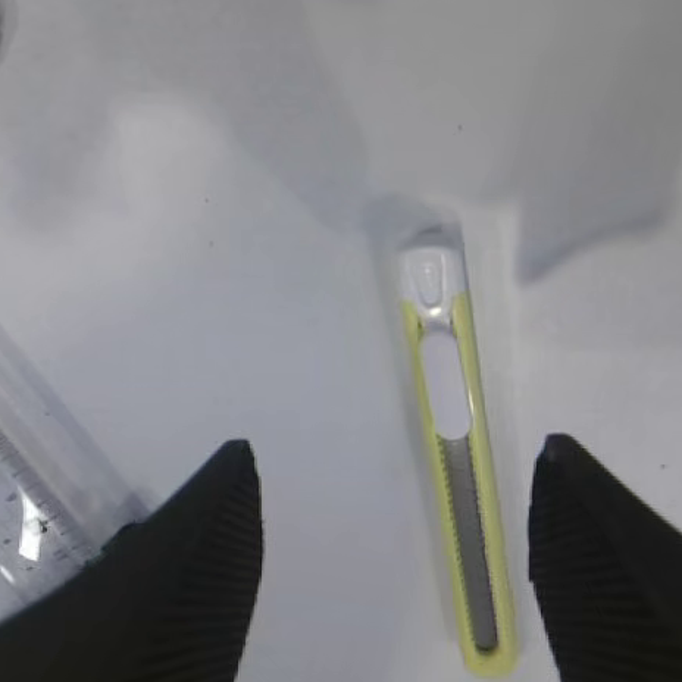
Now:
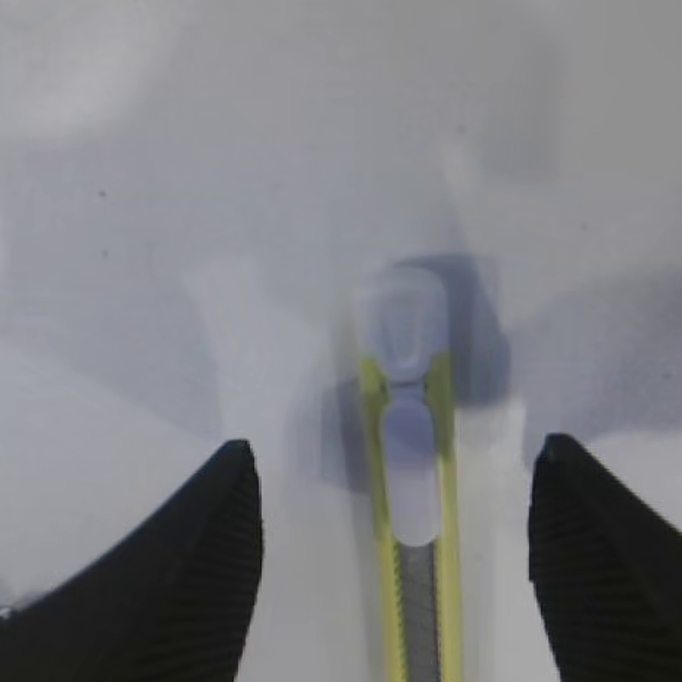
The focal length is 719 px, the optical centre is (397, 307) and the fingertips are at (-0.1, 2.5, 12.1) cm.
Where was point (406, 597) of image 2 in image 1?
[452, 483]
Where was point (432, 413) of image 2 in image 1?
[458, 341]
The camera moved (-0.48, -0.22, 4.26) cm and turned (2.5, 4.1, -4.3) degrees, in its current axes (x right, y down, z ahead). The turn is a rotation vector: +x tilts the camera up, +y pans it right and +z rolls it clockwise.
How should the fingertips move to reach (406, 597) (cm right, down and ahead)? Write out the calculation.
Same point in image 1: (452, 483)
Lens distortion: small
With the camera's turn undone = (452, 483) rotated by (-2.5, -4.1, 4.3) degrees = (386, 518)
Parallax in y = 518 - 597 = -79 px
Pixels from centre = 518 - 307 = 211 px
Depth = (focal length * move down - pixels from centre * move ahead) / parallax = (719 * (-0.22) - 211 * 4.26) / (-79) = (-158.18 - 898.86) / (-79) = -1057.04 / (-79) = 13.4 cm
Right of the camera = (x - centre x) * depth / focal length = (406 - 397) * 13.4 / 719 = 0.2 cm
Down from the camera = (y - centre y) * depth / focal length = (597 - 307) * 13.4 / 719 = 5.4 cm
From the fingertips = (right, down, depth) - fingertips = (0.2, 5.4, 13.4) - (-0.1, 2.5, 12.1) = (0.3, 2.9, 1.3) cm
Between the fingers? no
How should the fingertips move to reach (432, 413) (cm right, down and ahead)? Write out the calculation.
Same point in image 1: (458, 341)
Lens distortion: small
With the camera's turn undone = (458, 341) rotated by (-2.5, -4.1, 4.3) degrees = (403, 375)
Parallax in y = 375 - 413 = -38 px
Pixels from centre = 375 - 307 = 68 px
Depth = (focal length * move down - pixels from centre * move ahead) / parallax = (719 * (-0.22) - 68 * 4.26) / (-38) = (-158.18 - 289.68) / (-38) = -447.86 / (-38) = 11.8 cm
Right of the camera = (x - centre x) * depth / focal length = (432 - 397) * 11.8 / 719 = 0.6 cm
Down from the camera = (y - centre y) * depth / focal length = (413 - 307) * 11.8 / 719 = 1.7 cm
From the fingertips = (right, down, depth) - fingertips = (0.6, 1.7, 11.8) - (-0.1, 2.5, 12.1) = (0.7, -0.8, -0.3) cm
Between the fingers? yes
